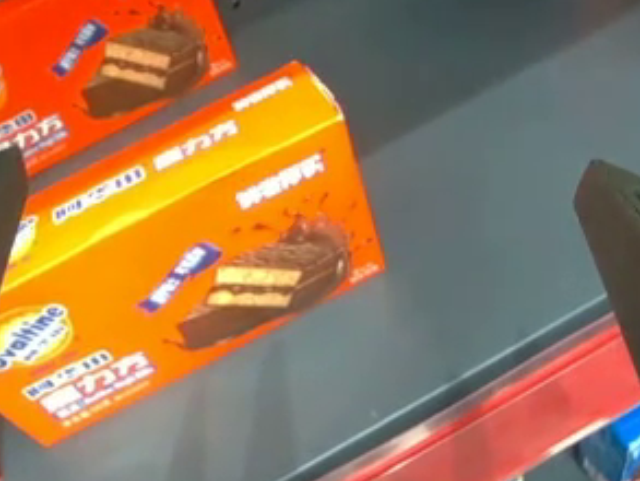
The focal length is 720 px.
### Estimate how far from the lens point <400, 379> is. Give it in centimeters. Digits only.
30.0

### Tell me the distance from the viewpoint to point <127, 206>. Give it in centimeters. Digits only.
24.7

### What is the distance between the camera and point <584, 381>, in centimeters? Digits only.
29.9

